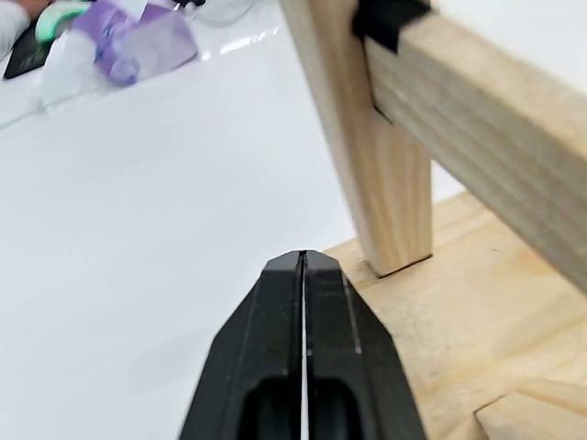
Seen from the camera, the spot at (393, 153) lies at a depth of 9.6 centimetres.
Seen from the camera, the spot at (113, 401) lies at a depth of 16.0 centimetres.
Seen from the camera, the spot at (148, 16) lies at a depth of 32.6 centimetres.
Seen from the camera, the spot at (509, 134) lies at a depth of 5.5 centimetres.
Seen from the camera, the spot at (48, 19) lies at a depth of 47.8 centimetres.
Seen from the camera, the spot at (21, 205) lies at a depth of 26.3 centimetres.
